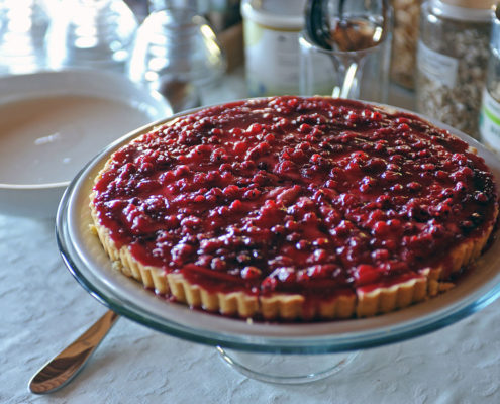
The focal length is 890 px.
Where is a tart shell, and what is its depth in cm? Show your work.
Location: (290, 300)
Opposite edges: (114, 267), (454, 285)
Size in pixels = sqrt((454 - 114)^2 + (285 - 267)^2) = 340 px
True size: about 21.3 cm
Depth = focal length * true size / size in pixels = 890 * 21.3 / 340 = 55.8 cm
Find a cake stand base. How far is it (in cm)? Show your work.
Location: (286, 366)
Opposite edges: (221, 357), (348, 363)
Size in pixels = sqrt((348 - 221)^2 + (363 - 357)^2) = 127 px
True size: about 9.6 cm
Depth = focal length * true size / size in pixels = 890 * 9.6 / 127 = 67.3 cm
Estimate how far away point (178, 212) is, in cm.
60.7
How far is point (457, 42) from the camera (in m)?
0.84
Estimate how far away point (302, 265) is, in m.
0.57
